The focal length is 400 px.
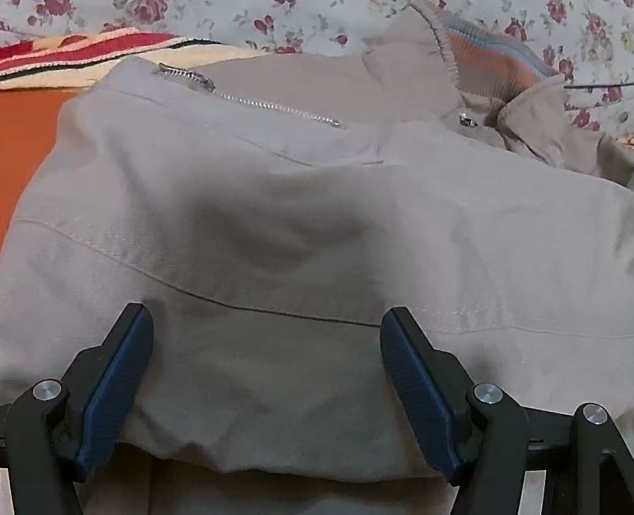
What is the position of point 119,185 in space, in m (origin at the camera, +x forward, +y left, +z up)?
(0.135, 0.073, 0.026)

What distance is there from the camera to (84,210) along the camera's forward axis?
0.12 meters

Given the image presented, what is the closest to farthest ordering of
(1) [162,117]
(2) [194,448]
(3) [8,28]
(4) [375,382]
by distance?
(2) [194,448] < (4) [375,382] < (1) [162,117] < (3) [8,28]

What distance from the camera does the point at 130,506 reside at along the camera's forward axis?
9.2 cm

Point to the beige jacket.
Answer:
(335,246)

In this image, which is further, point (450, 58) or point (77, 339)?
point (450, 58)

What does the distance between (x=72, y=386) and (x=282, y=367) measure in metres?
0.06

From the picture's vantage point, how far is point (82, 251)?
0.12 metres

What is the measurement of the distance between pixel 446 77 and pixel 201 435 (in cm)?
24.7

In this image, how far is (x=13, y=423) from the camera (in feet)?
0.19

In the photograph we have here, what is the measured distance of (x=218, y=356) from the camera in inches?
4.57

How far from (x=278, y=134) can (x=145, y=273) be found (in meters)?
0.10

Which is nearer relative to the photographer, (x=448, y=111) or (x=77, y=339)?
(x=77, y=339)

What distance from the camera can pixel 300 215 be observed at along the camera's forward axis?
15.1cm

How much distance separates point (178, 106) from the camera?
17.2cm

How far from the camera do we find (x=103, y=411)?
0.235 feet

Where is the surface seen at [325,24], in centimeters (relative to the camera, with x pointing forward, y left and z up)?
(25.3, -1.0, 16.5)

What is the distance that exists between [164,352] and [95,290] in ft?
0.10
